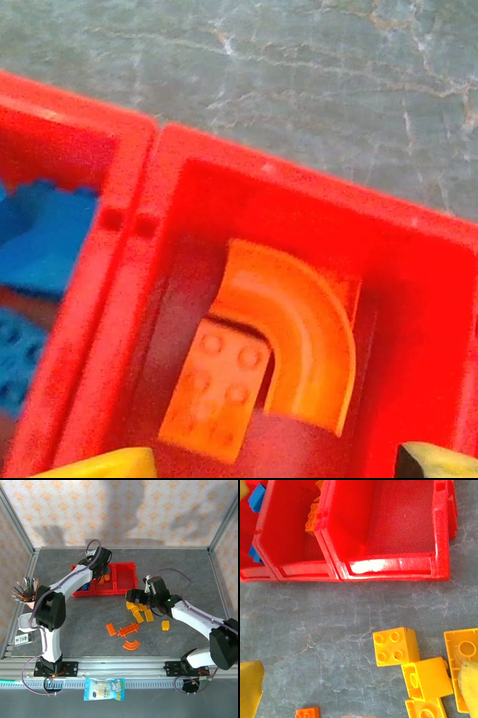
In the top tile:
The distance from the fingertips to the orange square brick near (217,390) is ten centimetres.
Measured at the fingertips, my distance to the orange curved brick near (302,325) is eleven centimetres.
